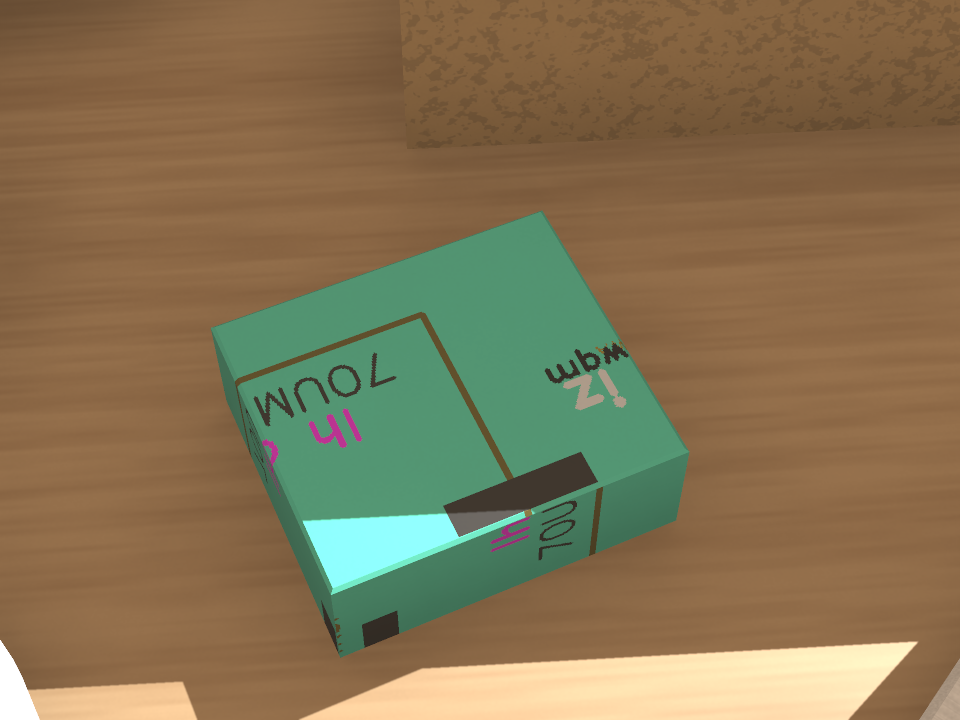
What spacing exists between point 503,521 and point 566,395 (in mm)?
32

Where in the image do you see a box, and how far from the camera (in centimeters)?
(448, 429), 35.1 centimeters

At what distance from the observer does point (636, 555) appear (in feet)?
1.208

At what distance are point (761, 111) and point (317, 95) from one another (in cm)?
11.2

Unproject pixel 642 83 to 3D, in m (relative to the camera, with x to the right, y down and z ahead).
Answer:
(0.039, -0.066, 0.418)

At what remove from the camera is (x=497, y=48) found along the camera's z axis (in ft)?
1.329

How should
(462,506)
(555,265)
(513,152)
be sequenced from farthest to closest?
(513,152)
(555,265)
(462,506)

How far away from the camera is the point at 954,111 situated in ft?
1.420

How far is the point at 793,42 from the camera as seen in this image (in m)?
0.409

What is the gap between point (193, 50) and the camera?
0.451 meters

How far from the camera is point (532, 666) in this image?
354mm

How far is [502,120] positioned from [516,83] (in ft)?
0.043

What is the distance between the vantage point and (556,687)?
0.351 meters

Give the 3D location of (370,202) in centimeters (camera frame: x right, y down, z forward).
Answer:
(-2.7, -3.8, 42.3)

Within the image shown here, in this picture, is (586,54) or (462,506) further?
(586,54)

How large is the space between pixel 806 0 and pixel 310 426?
0.153 meters

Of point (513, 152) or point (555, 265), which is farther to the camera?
point (513, 152)

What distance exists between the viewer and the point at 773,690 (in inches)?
13.82
